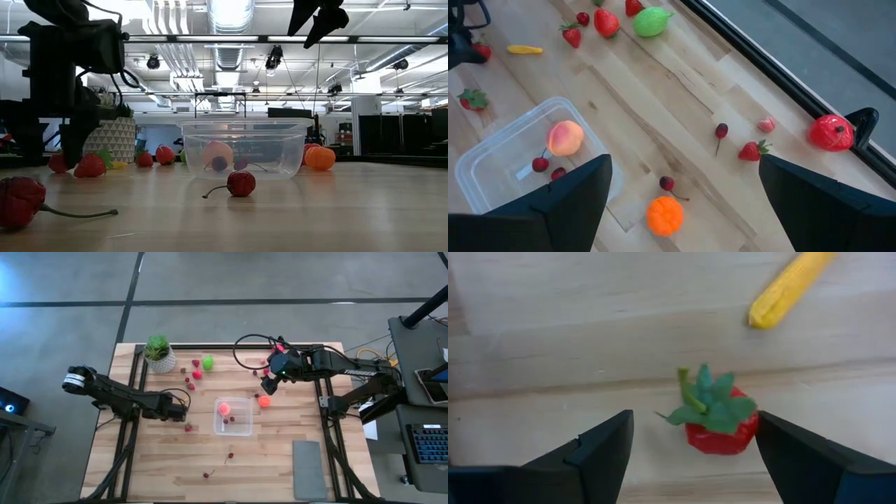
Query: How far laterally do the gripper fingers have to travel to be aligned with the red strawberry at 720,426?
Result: right by 0.9 cm
